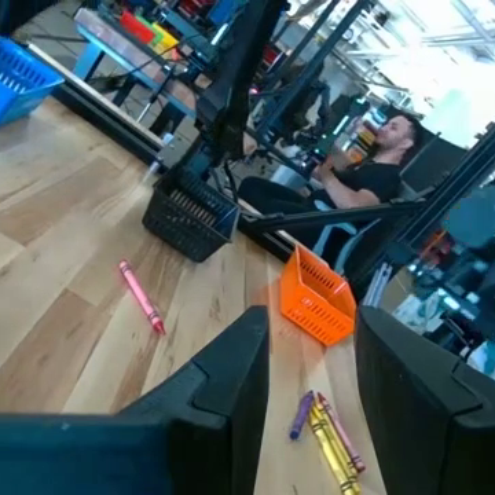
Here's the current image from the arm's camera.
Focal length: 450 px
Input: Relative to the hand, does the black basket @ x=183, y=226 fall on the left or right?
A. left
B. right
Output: A
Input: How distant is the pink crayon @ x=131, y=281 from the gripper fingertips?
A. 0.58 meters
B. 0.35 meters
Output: B
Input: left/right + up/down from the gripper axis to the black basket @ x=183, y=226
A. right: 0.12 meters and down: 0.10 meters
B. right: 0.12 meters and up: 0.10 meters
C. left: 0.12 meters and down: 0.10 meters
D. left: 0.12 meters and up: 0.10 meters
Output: C
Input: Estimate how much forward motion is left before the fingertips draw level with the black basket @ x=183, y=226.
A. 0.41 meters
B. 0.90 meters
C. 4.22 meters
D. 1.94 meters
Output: A
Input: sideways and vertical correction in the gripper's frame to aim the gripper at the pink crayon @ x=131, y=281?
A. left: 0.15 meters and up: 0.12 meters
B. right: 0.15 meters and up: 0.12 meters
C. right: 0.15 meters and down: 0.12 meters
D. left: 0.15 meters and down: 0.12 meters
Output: D
